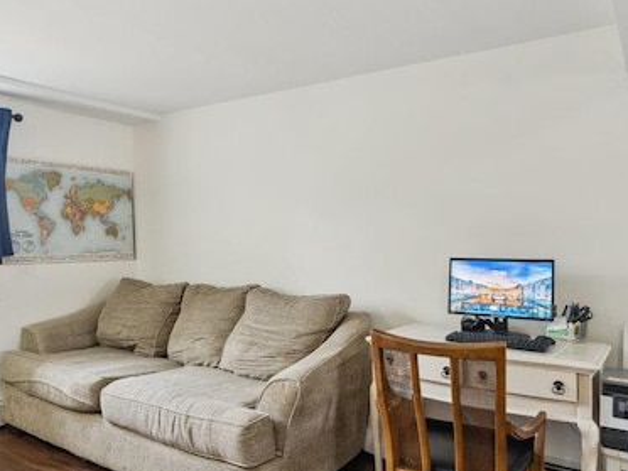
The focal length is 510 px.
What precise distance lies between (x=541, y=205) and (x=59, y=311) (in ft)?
10.6

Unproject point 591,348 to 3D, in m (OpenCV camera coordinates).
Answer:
(1.17, 0.48, 2.15)

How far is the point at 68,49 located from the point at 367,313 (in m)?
2.14

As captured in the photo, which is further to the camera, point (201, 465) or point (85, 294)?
point (85, 294)

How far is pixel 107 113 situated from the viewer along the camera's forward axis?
3.83m

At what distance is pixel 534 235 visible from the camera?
2.50 m

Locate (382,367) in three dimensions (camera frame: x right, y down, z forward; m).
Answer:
(0.24, 0.47, 1.82)

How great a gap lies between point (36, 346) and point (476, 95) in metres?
3.10

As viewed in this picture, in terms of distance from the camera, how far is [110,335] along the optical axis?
348cm

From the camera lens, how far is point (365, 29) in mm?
2380

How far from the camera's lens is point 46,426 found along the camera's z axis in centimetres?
292

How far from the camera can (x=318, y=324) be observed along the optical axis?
279cm

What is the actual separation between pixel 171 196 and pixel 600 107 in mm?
2919

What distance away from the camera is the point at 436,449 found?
6.07ft

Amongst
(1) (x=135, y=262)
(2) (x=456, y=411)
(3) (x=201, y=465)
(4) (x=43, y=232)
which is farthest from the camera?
(1) (x=135, y=262)

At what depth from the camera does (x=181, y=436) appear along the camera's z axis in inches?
89.5

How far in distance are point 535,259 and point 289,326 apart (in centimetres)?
132

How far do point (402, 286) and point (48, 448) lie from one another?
2.30 meters

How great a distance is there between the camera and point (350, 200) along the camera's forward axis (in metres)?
3.06

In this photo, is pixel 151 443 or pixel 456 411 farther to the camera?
pixel 151 443

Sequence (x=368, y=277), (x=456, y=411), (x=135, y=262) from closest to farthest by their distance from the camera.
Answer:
(x=456, y=411) < (x=368, y=277) < (x=135, y=262)

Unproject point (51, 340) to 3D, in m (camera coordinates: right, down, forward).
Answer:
(-1.74, 0.69, 3.35)

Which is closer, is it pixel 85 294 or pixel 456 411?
pixel 456 411
